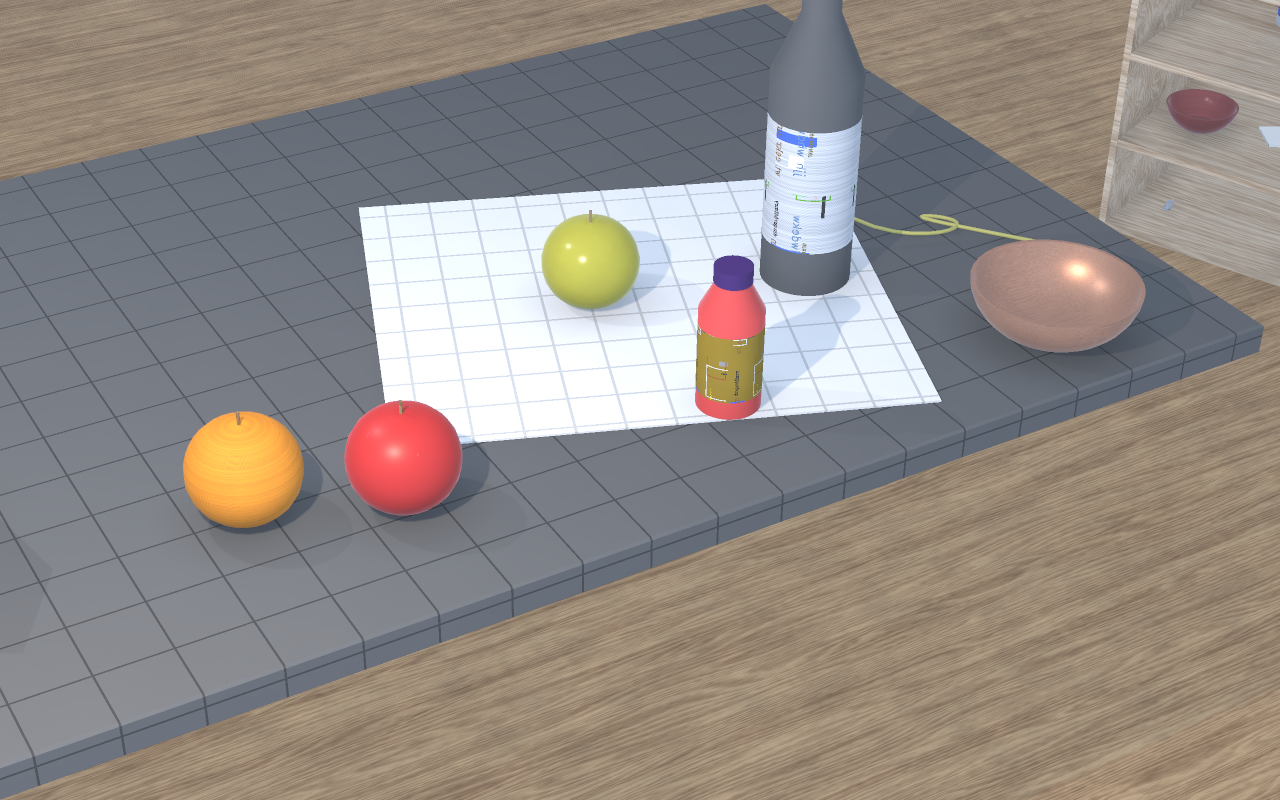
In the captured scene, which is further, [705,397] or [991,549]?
[991,549]

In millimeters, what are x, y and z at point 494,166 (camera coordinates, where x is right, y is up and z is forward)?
(-133, 214, 1976)

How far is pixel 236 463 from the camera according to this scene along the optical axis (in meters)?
1.470

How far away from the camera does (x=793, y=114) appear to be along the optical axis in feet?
5.585

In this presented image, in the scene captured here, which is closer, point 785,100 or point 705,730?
point 785,100

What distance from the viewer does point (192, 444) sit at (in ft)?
4.894

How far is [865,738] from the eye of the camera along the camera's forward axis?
238.9 centimetres

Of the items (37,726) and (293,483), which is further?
(293,483)

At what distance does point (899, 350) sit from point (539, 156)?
0.446 metres

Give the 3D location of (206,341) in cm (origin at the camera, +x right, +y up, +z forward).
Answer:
(-34.6, 4.7, 172.1)

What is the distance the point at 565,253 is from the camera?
172.3 centimetres

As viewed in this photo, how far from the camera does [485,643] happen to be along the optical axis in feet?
8.251

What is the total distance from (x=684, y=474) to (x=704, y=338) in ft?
0.346

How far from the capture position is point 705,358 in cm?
161.5

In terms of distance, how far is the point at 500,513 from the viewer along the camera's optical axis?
153.6cm

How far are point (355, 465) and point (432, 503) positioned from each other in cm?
6.0

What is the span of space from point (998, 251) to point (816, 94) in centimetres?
21.3
